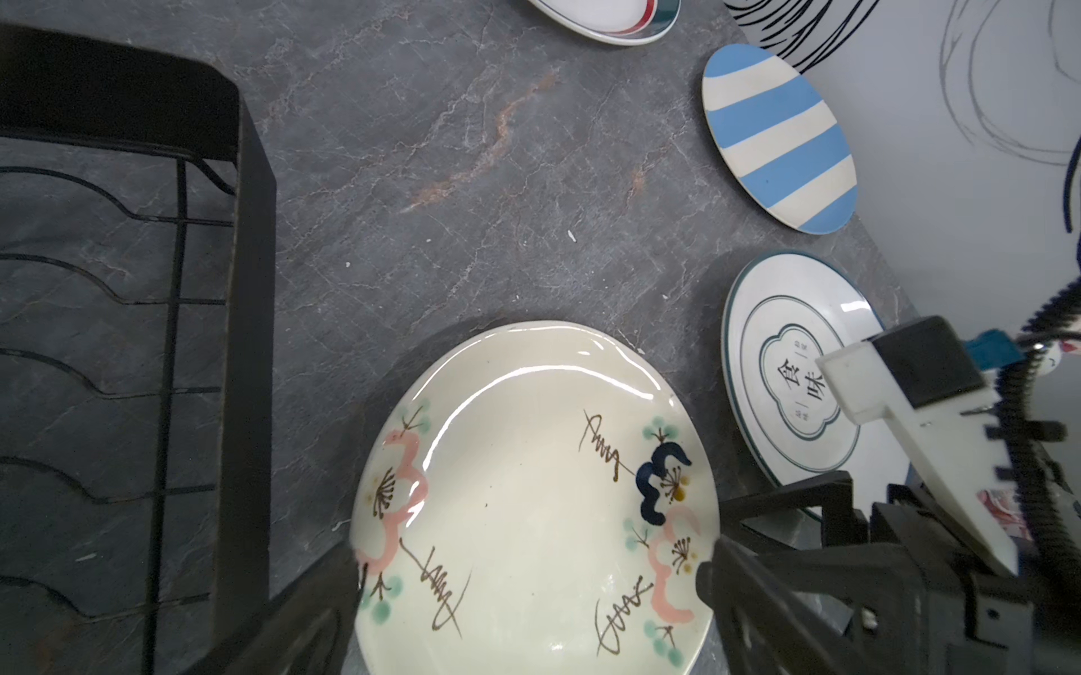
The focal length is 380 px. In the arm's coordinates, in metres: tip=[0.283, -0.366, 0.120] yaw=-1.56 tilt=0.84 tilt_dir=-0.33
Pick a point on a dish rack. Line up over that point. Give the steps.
Dish rack: at (92, 94)
Going straight down, the gripper lands at: (458, 516)
Gap right in the picture ≈ -0.152 m
Gap up in the picture ≈ 0.147 m
Picture right, in the arm's axes = (cos(yaw), sin(yaw)) = (cos(-1.56), sin(-1.56)) = (0.011, -1.000)
Picture up, in the arm's axes = (-sin(yaw), cos(yaw)) = (1.000, 0.011)
Move = gap right · picture right + gap up · picture up = -0.152 · (0.011, -1.000) + 0.147 · (1.000, 0.011) = (0.145, 0.154) m
New position = tip + move = (0.283, -0.366) + (0.145, 0.154) = (0.428, -0.212) m
Length of the move = √(0.145² + 0.154²) = 0.212 m
Lined up before moving (within 0.02 m)? 0.212 ≥ 0.02, so no
